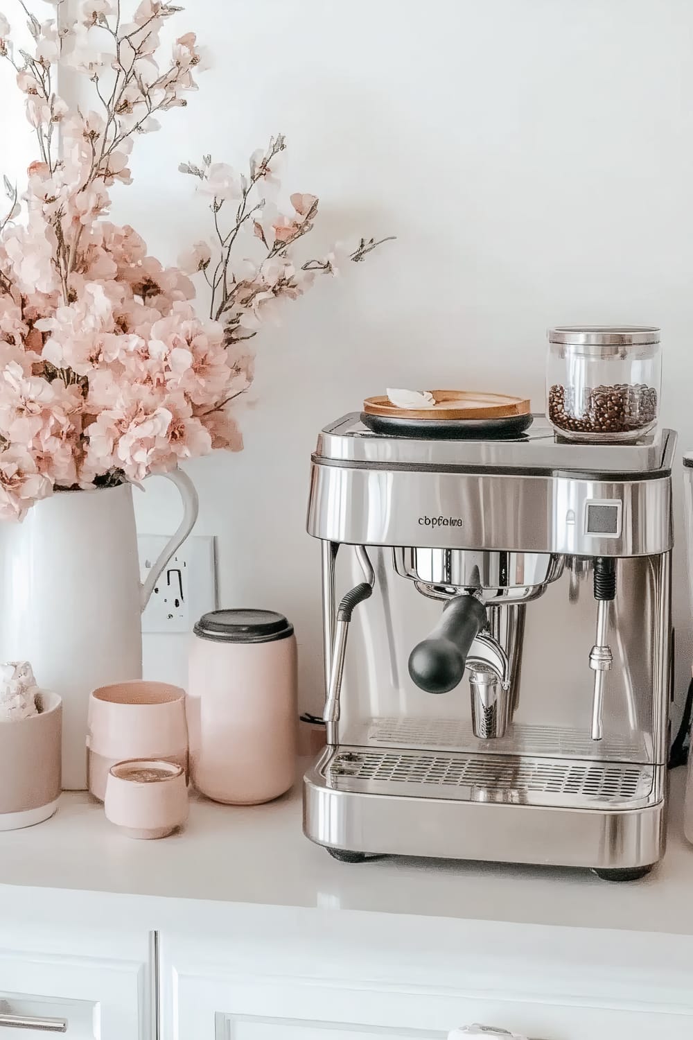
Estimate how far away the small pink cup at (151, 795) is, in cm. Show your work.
Edge pixels: (103, 801), (188, 800)
Actual span ~ 7.3 cm
Span in the image = sqrt((188 - 103)**2 + (801 - 800)**2) = 85 px
Focal length ~ 2310 px
Depth = focal length * actual span / span in the image = 2310 * 7.3 / 85 = 198.4 cm
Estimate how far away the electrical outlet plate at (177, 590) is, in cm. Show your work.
Edge pixels: (164, 535), (164, 633)
Actual span ~ 9.7 cm
Span in the image = 633 - 535 = 98 px
Depth = focal length * actual span / span in the image = 2310 * 9.7 / 98 = 228.6 cm
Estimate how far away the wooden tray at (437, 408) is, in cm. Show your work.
Edge pixels: (363, 406), (530, 406)
Actual span ~ 14.2 cm
Span in the image = 530 - 363 = 167 px
Depth = focal length * actual span / span in the image = 2310 * 14.2 / 167 = 196.4 cm
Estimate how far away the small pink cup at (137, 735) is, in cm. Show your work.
Edge pixels: (103, 686), (103, 802)
Actual span ~ 10.2 cm
Span in the image = 802 - 686 = 116 px
Depth = focal length * actual span / span in the image = 2310 * 10.2 / 116 = 203.1 cm
